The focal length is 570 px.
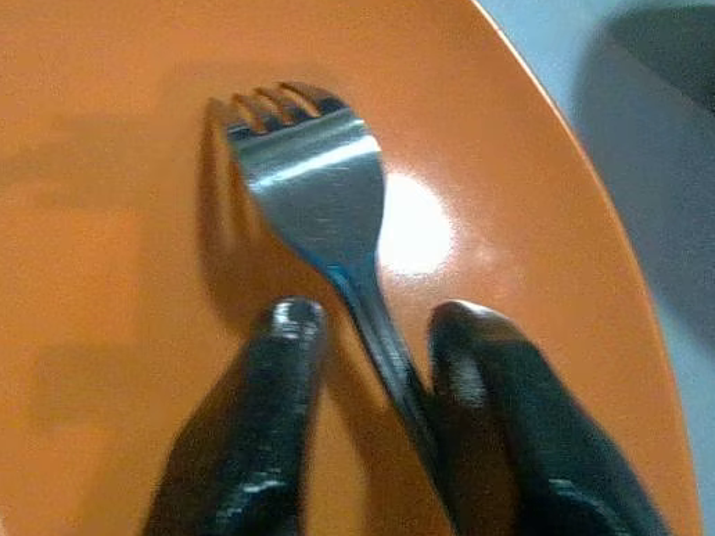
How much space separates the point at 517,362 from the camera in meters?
0.076

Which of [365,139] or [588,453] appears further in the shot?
[365,139]

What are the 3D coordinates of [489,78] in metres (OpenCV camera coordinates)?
(0.031, -0.045, 0.132)

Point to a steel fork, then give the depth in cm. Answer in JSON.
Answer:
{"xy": [315, 183], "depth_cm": 11.1}

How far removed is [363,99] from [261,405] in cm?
8.3

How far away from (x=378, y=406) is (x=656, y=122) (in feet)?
0.356

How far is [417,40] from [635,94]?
0.062 meters

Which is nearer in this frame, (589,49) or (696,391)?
(696,391)

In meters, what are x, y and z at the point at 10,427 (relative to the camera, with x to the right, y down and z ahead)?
(-0.062, 0.028, 0.095)

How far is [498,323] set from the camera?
90mm

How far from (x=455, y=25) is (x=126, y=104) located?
0.262ft

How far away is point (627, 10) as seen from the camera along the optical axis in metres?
0.162

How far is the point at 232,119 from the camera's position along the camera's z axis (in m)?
0.121

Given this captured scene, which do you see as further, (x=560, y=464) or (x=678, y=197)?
(x=678, y=197)

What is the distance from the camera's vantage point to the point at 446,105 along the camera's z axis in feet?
0.427

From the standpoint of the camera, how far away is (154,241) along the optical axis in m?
0.112

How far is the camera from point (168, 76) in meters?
0.125

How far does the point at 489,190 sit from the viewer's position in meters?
0.124
